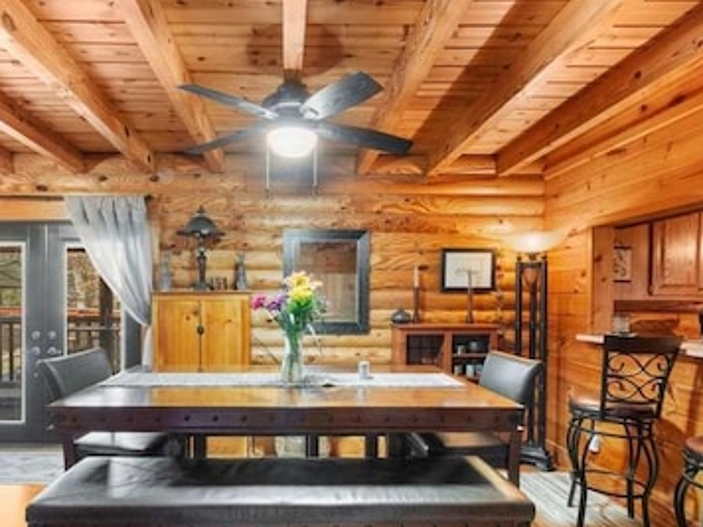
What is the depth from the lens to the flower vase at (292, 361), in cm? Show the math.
Opposite edges: (292, 335), (292, 384)
Real size across the view ≈ 24.7 cm
Apparent size = 384 - 335 = 49 px
Focal length ≈ 510 px
Distance = focal length · real size / apparent size = 510 · 24.7 / 49 = 257.1 cm
